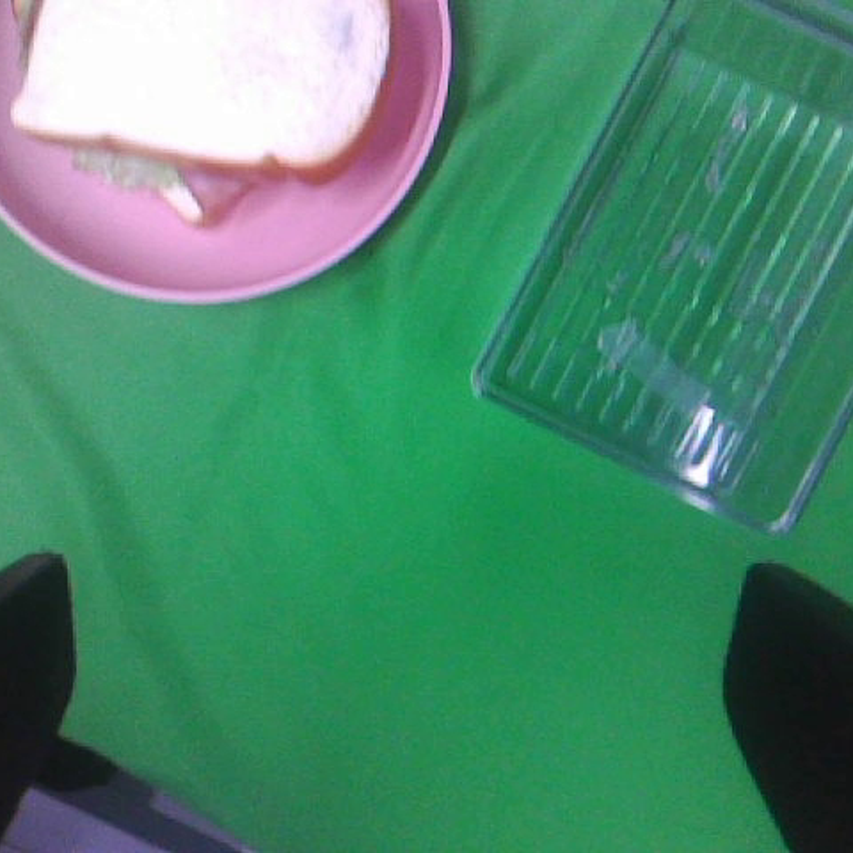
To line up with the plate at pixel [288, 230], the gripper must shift left.
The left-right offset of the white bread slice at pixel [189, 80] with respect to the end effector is 78mm left.
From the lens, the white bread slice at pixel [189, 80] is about 343mm away.
